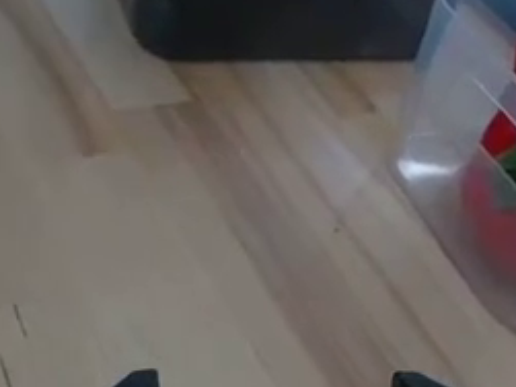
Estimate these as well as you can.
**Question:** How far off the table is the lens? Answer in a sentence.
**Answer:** It's 19.7 centimeters up.

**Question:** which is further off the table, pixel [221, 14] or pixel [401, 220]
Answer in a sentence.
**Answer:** It's pixel [221, 14].

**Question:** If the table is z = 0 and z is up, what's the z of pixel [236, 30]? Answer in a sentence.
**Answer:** It's 1.8 centimeters up.

